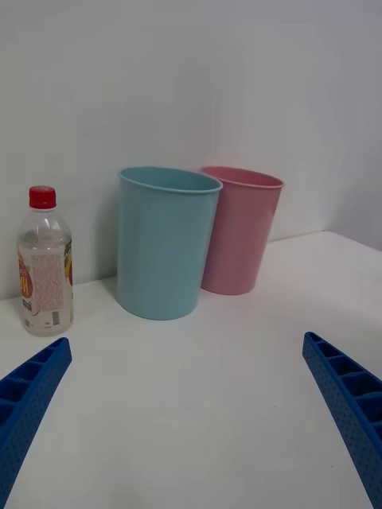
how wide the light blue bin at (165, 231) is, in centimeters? Approx. 14.0 cm
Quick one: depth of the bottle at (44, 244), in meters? Approx. 0.391 m
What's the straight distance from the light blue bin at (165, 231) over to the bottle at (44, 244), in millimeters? Approx. 158 mm
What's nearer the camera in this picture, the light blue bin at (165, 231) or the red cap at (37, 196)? The red cap
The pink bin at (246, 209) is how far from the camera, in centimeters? Approx. 53.2 cm
